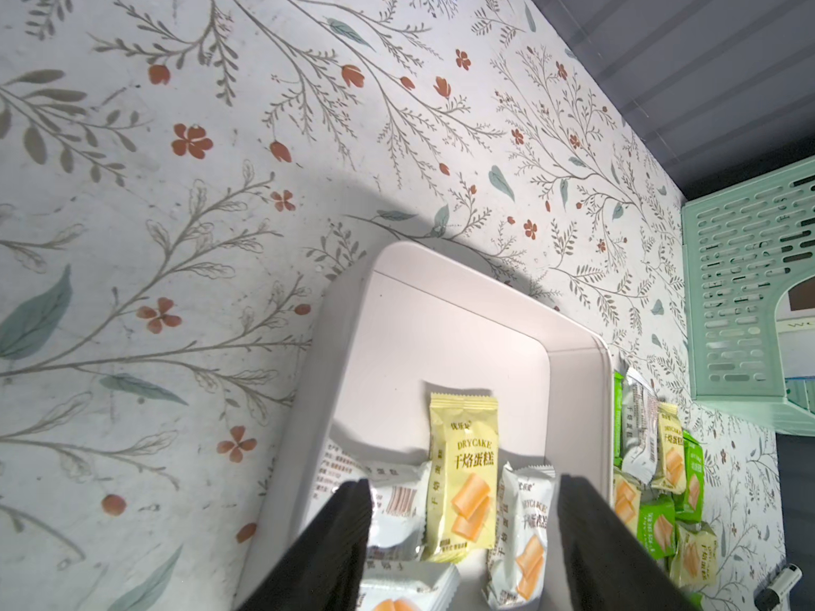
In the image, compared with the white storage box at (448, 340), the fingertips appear lower.
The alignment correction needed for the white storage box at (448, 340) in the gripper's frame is 7 mm to the left and 44 mm down.
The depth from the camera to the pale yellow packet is 208 mm.
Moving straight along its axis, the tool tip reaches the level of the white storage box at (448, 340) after 135 mm.
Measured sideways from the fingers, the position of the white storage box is 7 mm to the left.
